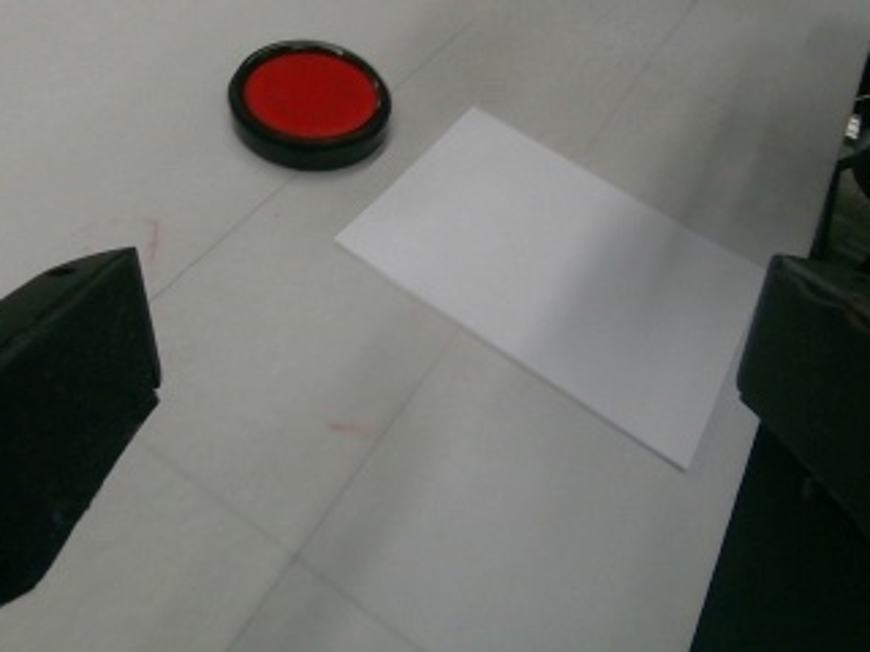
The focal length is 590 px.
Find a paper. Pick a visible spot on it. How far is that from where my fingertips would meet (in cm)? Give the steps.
Where the fingertips would meet: at (434, 300), depth ≈ 10.8 cm
Paper: at (566, 273), depth ≈ 23.4 cm
Forward = object depth - fingertip depth = 23.4 - 10.8 = 12.6 cm
Right of the fingertips ≈ 5.8 cm
Down from the fingertips ≈ -1.7 cm
Total distance = sqrt(forward^2 + right^2 + down^2) = sqrt(12.6^2 + 5.8^2 + (-1.7)^2) = 14.0 cm
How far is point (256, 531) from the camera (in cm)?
16.8
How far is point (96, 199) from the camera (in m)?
0.22
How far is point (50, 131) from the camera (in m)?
0.24
